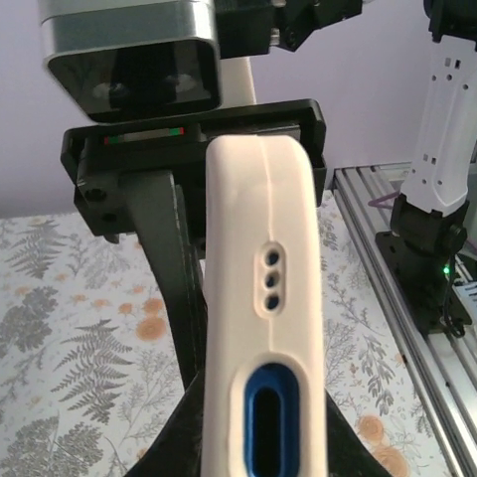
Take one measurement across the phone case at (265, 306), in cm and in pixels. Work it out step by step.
Physical size ≈ 1.6 cm
Opposite edges: (208, 306), (321, 306)
Apparent size = 321 - 208 = 113 px
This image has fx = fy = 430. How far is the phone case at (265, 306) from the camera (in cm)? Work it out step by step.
Depth = focal length · physical size / apparent size = 430 · 1.6 / 113 = 6.1 cm
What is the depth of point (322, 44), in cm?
71.6
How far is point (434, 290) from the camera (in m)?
0.59
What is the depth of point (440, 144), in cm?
45.8
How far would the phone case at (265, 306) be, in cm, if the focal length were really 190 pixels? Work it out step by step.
Depth = focal length · physical size / apparent size = 190 · 1.6 / 113 = 2.7 cm
